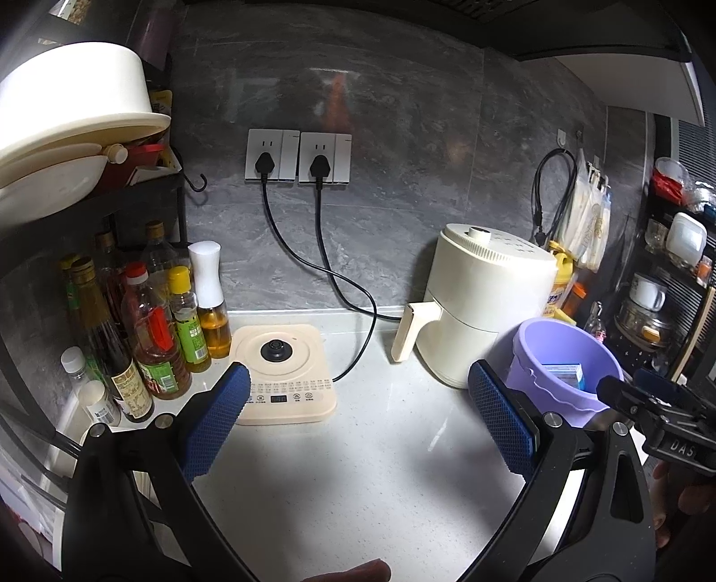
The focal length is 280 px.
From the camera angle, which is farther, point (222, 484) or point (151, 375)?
point (151, 375)

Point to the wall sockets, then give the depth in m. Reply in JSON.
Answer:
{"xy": [298, 157], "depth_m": 0.413}

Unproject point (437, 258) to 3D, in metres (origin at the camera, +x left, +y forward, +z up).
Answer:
(-0.142, 0.470, 0.053)

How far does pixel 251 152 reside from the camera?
0.385 m

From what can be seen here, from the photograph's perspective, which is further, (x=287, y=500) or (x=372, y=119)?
(x=372, y=119)

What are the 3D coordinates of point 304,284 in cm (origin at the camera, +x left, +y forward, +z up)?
(10.2, 52.8, 0.6)

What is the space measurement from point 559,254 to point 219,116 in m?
0.849

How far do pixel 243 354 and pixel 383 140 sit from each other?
451 mm

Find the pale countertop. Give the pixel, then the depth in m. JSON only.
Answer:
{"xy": [367, 470], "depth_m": 0.304}

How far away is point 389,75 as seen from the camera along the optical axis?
380 millimetres

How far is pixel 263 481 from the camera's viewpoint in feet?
0.878

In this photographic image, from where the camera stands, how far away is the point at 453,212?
53.7 cm

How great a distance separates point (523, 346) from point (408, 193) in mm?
340

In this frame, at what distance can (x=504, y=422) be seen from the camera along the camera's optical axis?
0.248ft

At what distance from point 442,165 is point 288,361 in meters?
0.464

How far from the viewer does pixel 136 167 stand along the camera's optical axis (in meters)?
0.193

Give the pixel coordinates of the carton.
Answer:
(565, 374)

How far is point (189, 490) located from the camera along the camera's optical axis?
0.043 metres

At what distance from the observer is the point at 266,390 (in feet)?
1.243

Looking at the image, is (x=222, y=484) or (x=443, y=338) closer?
(x=222, y=484)
